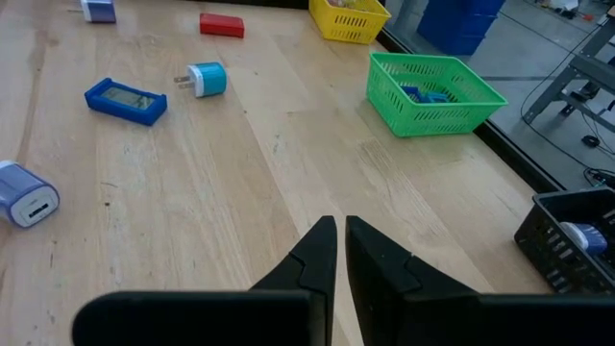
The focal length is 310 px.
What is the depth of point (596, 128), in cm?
240.2
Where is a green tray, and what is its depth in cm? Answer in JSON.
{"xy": [440, 75], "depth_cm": 45.0}
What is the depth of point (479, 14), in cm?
264.7
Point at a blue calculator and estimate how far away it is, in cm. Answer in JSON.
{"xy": [113, 99], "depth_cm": 29.3}
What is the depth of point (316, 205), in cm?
27.9
